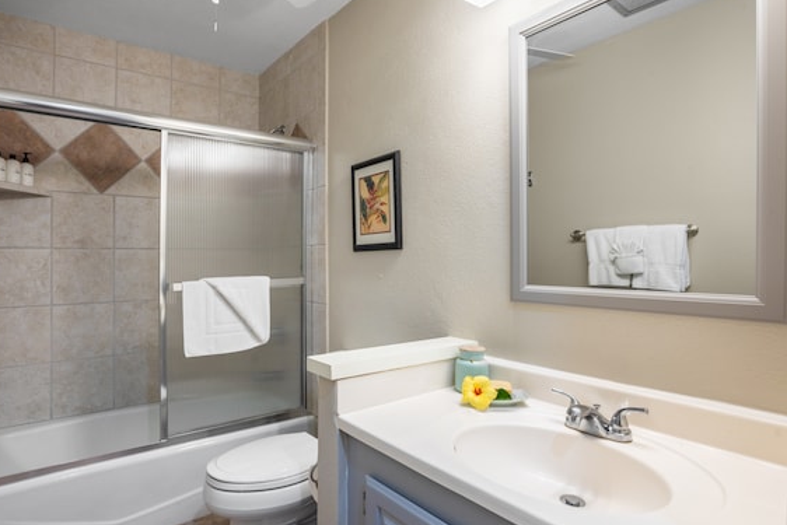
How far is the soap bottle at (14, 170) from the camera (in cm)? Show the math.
Edges: (14, 154), (13, 183)
True span ≈ 14.5 cm
Span in the image = sqrt((14 - 13)^2 + (183 - 154)^2) = 29 px
Focal length ≈ 420 px
Distance from the camera = focal length * true span / span in the image = 420 * 14.5 / 29 = 210.0 cm
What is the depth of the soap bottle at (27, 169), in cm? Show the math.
Edges: (27, 152), (27, 186)
True span ≈ 17.5 cm
Span in the image = 186 - 152 = 34 px
Distance from the camera = focal length * true span / span in the image = 420 * 17.5 / 34 = 216.2 cm
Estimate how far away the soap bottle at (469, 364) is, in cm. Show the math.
Edges: (460, 346), (460, 392)
True span ≈ 14.0 cm
Span in the image = 392 - 346 = 46 px
Distance from the camera = focal length * true span / span in the image = 420 * 14.0 / 46 = 127.8 cm
